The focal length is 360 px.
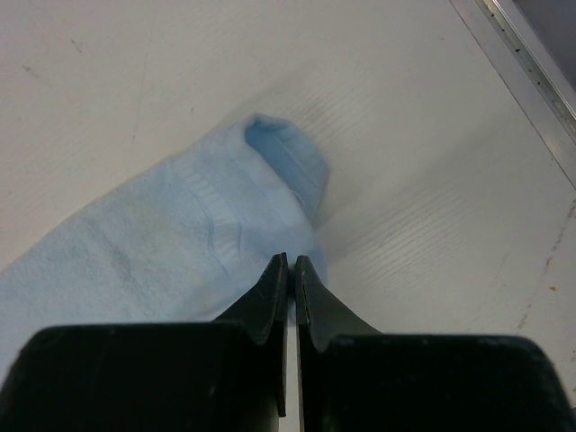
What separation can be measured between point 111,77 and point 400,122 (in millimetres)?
208

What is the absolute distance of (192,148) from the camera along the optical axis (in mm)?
252

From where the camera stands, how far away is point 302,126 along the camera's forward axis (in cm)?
24.5

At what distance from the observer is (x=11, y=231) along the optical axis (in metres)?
0.277

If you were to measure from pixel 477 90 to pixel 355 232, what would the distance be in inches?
4.86

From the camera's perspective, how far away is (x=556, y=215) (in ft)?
0.772

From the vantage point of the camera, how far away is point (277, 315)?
0.087m

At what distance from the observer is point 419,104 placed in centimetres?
23.5

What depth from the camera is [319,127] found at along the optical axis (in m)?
0.244

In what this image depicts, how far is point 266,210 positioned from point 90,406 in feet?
0.664

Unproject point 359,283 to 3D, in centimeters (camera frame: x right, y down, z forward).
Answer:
(4.6, 4.5, 25.5)

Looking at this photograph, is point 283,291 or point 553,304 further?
point 553,304

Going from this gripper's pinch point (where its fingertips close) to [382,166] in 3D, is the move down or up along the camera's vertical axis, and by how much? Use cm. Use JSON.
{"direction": "up", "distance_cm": 5.5}

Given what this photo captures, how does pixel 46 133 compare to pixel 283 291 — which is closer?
pixel 283 291

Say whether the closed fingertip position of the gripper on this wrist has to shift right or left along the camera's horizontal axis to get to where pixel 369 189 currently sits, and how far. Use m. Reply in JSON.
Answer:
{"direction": "right", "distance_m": 0.053}

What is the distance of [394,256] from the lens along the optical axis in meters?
0.250

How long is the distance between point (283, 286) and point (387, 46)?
19.2 cm

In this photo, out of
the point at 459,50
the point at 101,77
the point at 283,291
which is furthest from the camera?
the point at 101,77

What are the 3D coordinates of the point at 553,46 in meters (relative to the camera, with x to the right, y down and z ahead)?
(0.179, -0.121, 0.242)

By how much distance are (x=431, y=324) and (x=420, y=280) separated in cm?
3.4

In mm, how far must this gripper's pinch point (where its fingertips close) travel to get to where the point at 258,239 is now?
93

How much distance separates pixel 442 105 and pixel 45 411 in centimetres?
25.4

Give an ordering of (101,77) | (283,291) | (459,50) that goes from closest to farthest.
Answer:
1. (283,291)
2. (459,50)
3. (101,77)

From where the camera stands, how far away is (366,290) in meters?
0.255

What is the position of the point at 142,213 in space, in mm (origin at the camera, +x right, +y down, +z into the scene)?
(-114, -6, 264)

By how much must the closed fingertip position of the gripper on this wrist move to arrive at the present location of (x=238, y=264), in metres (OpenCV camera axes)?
(-0.039, 0.012, 0.104)
